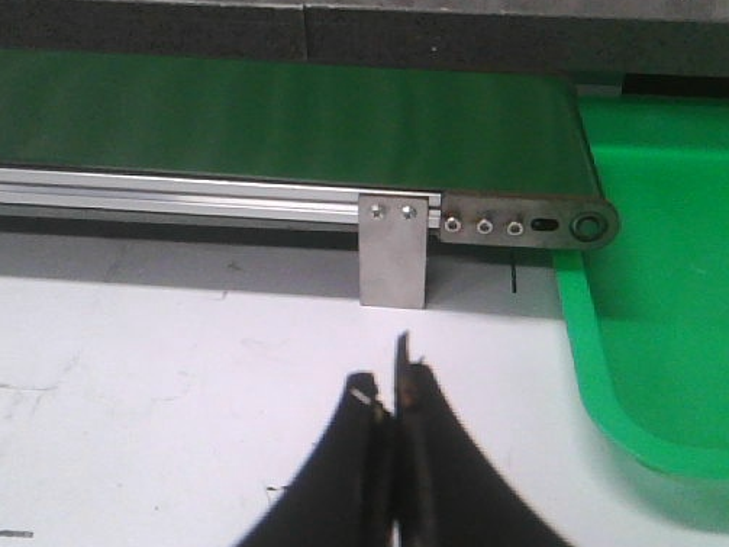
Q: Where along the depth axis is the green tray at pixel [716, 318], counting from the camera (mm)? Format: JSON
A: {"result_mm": 363}
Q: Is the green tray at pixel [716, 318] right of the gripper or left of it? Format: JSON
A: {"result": "right"}
